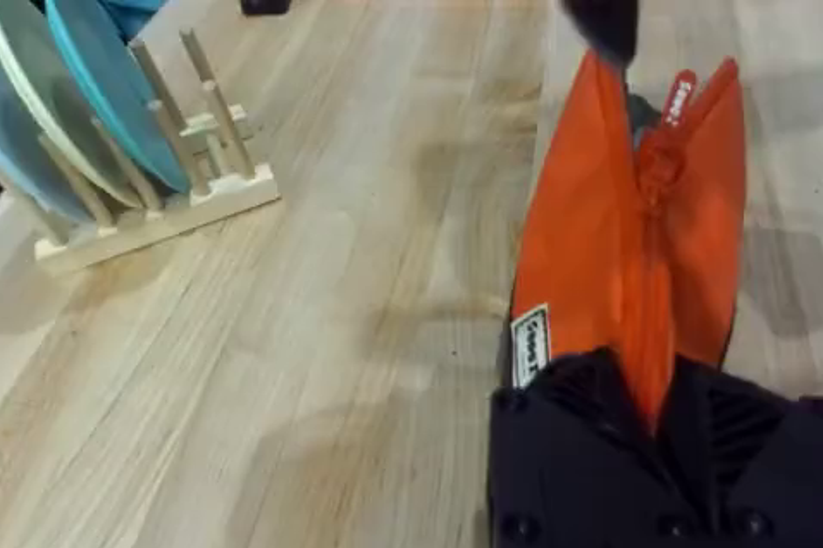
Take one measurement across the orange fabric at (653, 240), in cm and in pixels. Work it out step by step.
Actual size ≈ 7.7 cm
Edge pixels: (526, 221), (737, 253)
Size in the image = √((737 − 526)² + (253 − 221)²) = 213 px
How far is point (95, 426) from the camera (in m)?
0.276
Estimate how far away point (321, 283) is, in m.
0.321
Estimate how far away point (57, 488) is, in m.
0.259
